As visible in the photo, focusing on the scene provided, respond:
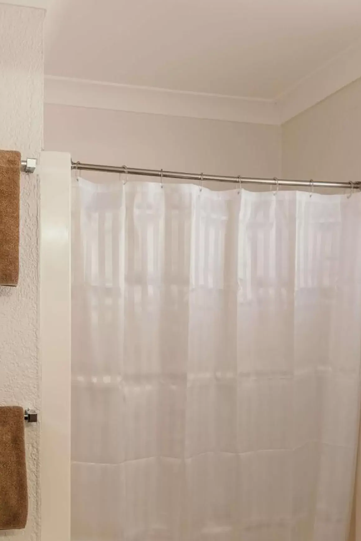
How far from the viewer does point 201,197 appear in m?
2.06

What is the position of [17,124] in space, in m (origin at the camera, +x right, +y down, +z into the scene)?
(-0.46, -0.41, 1.89)

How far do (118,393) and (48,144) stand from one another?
1.31 m

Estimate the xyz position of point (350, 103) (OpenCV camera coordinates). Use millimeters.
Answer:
(638, -625, 2569)

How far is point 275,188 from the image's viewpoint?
7.86ft

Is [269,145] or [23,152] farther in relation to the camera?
[269,145]

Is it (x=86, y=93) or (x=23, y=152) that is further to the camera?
(x=86, y=93)

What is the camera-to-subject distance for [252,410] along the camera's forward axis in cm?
209

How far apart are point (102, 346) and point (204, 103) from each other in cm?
148

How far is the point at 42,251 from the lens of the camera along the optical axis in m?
1.87

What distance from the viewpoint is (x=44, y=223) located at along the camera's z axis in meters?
1.87

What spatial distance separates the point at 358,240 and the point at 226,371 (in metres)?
0.63

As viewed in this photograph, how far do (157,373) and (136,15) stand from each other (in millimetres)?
1157

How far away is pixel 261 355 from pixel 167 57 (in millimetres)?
1200

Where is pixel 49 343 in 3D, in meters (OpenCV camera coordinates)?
(-0.38, 0.21, 1.86)

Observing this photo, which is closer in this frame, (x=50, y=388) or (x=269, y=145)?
(x=50, y=388)

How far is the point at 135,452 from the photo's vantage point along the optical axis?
1.96 metres

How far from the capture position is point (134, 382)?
197 cm

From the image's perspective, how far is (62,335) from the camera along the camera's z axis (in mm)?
1867

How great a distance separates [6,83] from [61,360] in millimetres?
804

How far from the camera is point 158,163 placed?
2968mm
